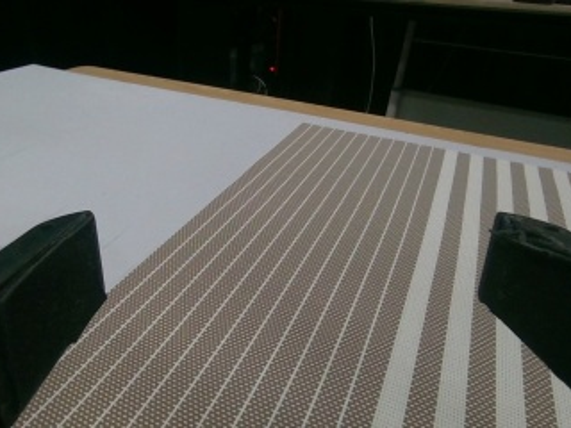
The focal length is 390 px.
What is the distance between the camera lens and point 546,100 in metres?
1.429

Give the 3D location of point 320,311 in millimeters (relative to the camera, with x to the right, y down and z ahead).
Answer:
(18, 52, 210)

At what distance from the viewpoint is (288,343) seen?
0.628 feet

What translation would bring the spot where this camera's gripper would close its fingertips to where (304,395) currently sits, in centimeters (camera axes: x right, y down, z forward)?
(0.7, 7.2, 5.6)

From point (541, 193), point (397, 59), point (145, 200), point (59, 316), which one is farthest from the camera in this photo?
point (397, 59)

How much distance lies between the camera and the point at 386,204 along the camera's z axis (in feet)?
0.990

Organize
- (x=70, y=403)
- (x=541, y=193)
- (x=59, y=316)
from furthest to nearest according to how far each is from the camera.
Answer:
(x=541, y=193) > (x=70, y=403) > (x=59, y=316)

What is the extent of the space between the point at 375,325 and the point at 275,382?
0.203 ft

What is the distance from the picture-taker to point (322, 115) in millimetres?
498

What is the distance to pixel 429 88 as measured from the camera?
1.585 m

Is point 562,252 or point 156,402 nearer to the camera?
point 562,252

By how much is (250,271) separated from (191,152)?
178 millimetres

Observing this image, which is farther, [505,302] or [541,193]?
[541,193]

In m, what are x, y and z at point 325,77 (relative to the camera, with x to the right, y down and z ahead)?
(0.177, -0.613, 1.756)

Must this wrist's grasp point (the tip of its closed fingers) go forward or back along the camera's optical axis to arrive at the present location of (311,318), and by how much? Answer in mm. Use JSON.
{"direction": "forward", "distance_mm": 92}

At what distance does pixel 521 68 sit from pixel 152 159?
151.1cm

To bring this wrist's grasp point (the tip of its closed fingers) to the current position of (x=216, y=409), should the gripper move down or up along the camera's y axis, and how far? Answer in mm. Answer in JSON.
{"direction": "down", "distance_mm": 76}

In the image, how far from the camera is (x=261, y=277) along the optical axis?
0.229 metres

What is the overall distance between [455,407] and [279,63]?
1907 mm

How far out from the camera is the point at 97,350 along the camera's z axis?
0.181 metres

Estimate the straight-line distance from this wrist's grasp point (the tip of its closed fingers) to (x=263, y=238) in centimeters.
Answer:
14.8

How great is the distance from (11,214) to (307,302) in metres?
0.225

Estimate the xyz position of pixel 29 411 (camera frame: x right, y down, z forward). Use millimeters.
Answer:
(-108, 83, 155)

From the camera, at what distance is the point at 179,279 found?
0.224 metres

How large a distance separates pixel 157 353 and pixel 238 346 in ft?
0.127

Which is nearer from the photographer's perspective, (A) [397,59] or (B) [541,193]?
(B) [541,193]

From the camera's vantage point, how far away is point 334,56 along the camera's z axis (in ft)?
5.574
